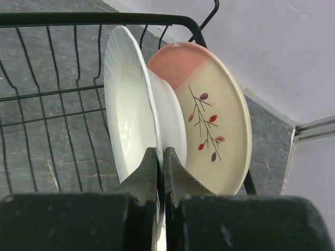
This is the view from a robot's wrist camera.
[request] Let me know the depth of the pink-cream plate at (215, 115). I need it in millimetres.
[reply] 245mm
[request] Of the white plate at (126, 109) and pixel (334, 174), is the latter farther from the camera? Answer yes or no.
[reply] yes
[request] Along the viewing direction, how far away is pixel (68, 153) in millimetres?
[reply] 330mm
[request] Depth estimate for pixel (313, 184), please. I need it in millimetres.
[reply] 444mm
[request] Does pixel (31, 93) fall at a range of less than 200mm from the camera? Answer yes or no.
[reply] no
